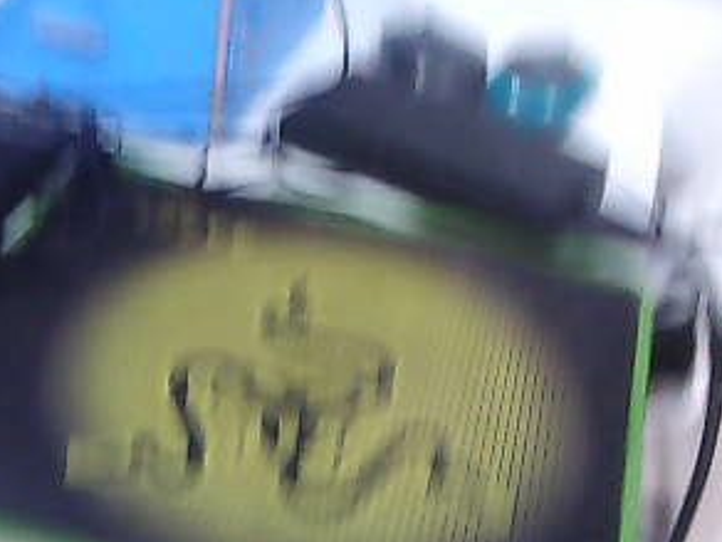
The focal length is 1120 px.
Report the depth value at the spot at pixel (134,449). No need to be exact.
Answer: About 41 centimeters
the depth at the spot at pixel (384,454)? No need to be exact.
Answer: About 43 centimeters
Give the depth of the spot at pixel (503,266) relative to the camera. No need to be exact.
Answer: About 53 centimeters
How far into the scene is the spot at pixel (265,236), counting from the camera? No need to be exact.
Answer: About 54 centimeters
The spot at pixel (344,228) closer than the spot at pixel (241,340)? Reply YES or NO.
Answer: NO
